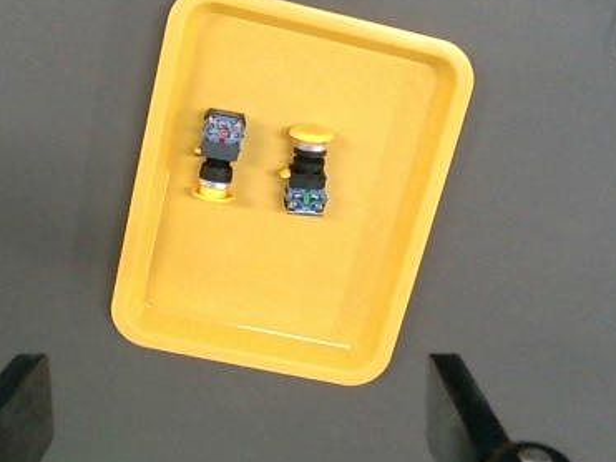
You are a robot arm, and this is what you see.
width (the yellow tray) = 26.2 centimeters
